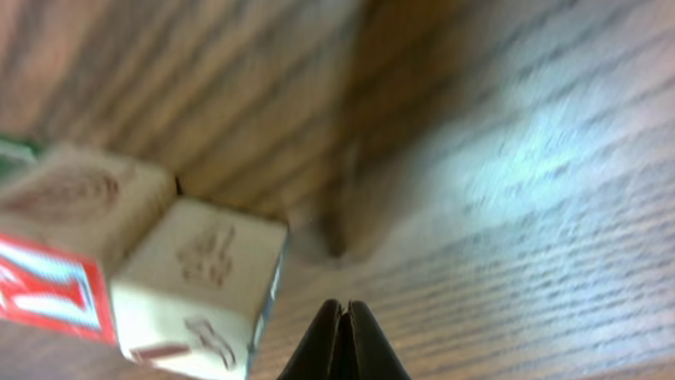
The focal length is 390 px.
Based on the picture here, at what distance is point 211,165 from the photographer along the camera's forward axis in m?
0.10

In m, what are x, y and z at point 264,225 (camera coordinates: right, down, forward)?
(-0.019, 0.009, 0.101)

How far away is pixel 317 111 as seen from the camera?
8.3cm

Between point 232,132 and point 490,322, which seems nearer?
point 232,132

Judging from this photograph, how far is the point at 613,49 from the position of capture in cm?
6.8

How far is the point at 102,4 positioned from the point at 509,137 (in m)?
0.09

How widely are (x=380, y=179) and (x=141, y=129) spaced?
5.8 centimetres

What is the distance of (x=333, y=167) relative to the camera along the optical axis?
9.1 centimetres

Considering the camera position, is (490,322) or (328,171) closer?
(328,171)

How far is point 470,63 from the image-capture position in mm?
73

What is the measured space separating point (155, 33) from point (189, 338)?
2.52 inches

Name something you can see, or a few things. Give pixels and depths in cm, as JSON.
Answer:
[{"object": "red-lettered block", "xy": [34, 279], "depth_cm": 8.1}, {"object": "pale block", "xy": [202, 289], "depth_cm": 8.2}]

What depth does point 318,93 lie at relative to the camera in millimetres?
81

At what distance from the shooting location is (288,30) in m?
0.07

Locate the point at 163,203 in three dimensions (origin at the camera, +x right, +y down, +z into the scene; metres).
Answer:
(-0.042, 0.003, 0.095)

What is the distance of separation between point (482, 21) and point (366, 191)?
0.144 ft

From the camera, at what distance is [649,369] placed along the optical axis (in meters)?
0.12

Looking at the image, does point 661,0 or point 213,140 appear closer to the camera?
point 661,0
